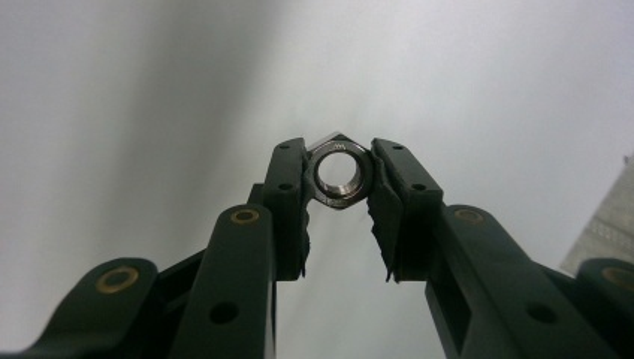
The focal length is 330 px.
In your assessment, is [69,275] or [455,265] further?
[69,275]

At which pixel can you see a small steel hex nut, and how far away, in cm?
(341, 171), 14.0 cm

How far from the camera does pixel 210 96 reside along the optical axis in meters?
0.136

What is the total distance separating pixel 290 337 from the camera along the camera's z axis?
0.537ft

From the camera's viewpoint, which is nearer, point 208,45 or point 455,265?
point 455,265

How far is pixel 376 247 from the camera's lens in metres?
0.154

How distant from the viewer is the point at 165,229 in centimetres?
14.8

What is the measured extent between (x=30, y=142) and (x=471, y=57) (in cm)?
19.0

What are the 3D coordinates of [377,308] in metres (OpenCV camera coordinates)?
(0.030, 0.065, 0.162)

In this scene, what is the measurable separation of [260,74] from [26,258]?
137 millimetres

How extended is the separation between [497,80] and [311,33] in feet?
0.267

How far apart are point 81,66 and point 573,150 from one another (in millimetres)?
216

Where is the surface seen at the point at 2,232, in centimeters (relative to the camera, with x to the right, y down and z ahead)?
(-14.1, 2.4, 14.5)

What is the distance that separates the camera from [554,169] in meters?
0.149

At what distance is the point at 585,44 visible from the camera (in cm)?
13.6

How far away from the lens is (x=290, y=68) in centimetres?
13.4

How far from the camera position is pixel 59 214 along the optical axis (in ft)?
0.473

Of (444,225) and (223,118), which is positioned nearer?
(444,225)
